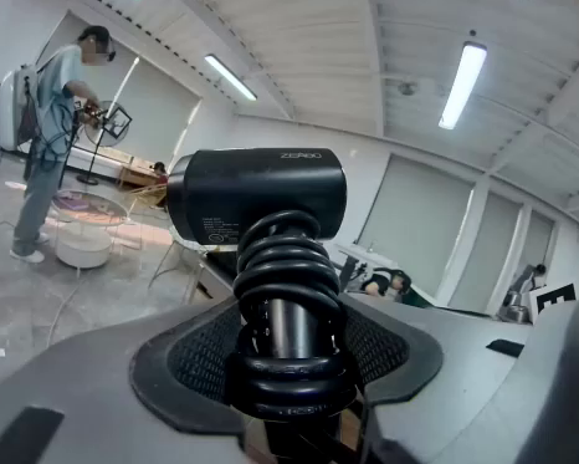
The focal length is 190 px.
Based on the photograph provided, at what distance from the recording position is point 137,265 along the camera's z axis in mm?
1409

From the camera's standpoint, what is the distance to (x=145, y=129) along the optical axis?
2968 mm

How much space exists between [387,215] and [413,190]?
642mm

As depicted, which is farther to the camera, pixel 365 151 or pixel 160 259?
pixel 365 151

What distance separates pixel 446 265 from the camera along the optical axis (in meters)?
2.683

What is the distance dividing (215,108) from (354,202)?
402.4 centimetres

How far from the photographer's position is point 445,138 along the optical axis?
89.43 inches

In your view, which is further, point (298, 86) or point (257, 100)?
point (257, 100)

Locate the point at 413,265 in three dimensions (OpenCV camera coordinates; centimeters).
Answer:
(208.7, 61.8, 290.5)

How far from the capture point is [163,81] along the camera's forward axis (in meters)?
2.688

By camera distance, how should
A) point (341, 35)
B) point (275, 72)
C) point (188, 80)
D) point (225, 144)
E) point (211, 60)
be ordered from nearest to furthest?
point (341, 35), point (211, 60), point (275, 72), point (188, 80), point (225, 144)

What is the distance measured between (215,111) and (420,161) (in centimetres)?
473.1

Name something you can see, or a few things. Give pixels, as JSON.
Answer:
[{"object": "black cord", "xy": [285, 259]}]

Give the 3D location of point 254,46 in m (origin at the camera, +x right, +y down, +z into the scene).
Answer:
(-0.501, -2.611, 1.886)

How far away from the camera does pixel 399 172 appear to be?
2.972 m

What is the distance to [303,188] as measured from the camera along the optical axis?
0.328 ft

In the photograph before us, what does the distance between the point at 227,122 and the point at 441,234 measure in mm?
5460

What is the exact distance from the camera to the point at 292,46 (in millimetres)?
1722
